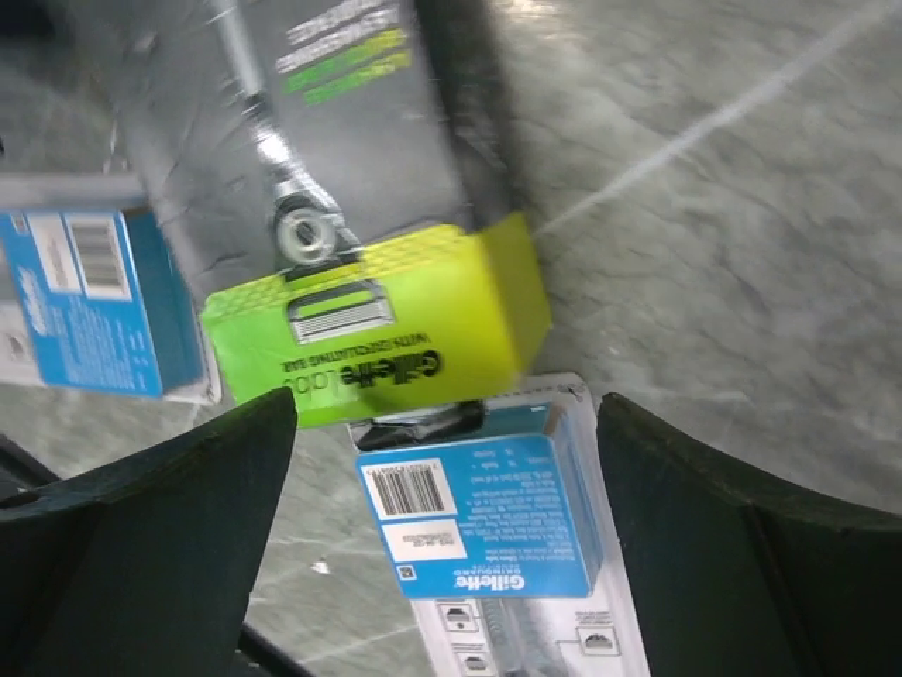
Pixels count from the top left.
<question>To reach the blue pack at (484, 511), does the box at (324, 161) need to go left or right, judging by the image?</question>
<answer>right</answer>
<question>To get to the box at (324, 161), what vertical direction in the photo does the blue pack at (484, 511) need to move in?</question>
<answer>up</answer>
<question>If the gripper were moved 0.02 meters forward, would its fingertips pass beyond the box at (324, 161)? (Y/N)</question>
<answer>N</answer>
